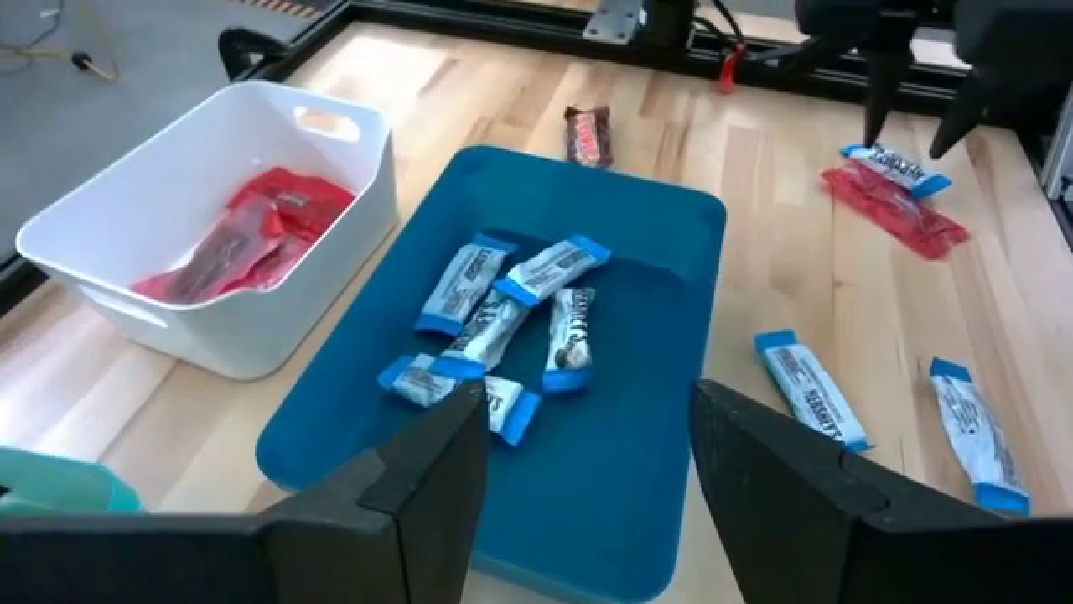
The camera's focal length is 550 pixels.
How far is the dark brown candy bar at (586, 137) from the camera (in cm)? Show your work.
Physical size ≈ 3.7 cm
Opposite edges: (568, 138), (610, 136)
Size in the image = √((610 − 568)² + (138 − 136)²) = 42 px
Depth = focal length × physical size / size in the image = 550 × 3.7 / 42 = 48.5 cm
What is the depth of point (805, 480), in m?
0.066
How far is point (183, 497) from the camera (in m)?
0.287
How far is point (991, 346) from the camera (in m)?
0.362
